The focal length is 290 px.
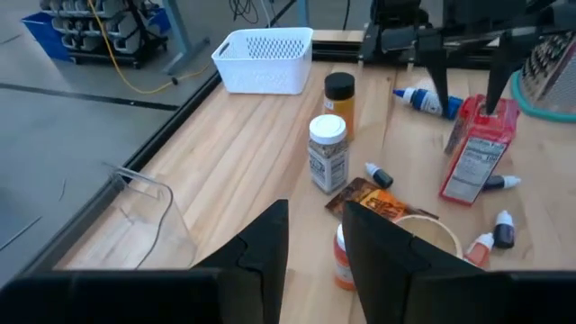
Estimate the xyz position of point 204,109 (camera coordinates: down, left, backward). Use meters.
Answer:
(-0.117, 0.181, -0.614)

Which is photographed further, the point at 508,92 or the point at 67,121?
the point at 67,121

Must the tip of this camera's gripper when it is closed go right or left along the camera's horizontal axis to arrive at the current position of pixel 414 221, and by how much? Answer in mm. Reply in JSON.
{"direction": "right", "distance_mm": 96}

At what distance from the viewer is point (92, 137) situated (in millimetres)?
2047

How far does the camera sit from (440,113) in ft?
1.651

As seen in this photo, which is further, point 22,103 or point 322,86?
point 22,103

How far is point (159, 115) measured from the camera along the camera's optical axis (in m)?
2.157

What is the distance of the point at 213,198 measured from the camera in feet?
1.443

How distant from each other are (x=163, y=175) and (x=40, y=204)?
1675 mm

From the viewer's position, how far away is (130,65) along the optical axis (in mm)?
2755

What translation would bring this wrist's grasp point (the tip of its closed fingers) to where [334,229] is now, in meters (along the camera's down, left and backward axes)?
(0.066, -0.047, -0.269)

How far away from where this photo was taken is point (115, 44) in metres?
2.604

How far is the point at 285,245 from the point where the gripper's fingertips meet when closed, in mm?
19

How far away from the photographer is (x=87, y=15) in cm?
247.1

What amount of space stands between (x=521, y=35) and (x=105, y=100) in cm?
277.8

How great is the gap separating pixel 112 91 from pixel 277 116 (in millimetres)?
2501

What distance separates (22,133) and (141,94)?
892mm

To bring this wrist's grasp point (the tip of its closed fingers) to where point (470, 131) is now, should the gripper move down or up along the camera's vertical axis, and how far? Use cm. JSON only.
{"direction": "up", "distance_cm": 5.4}

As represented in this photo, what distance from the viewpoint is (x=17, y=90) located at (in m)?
2.700

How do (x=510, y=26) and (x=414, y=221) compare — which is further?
(x=510, y=26)

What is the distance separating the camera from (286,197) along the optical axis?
16.72 inches

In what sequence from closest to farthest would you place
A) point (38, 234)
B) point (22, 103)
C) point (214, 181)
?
point (214, 181) → point (38, 234) → point (22, 103)

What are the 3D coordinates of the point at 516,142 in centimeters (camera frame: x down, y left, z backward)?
(-3.4, -34.9, -44.6)

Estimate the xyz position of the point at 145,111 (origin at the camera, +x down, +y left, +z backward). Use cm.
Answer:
(-40.9, 110.9, -221.7)

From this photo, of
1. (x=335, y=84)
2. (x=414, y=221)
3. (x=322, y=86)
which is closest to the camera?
(x=414, y=221)

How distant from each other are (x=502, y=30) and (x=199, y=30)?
11.456 feet

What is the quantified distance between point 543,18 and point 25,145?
2.778m
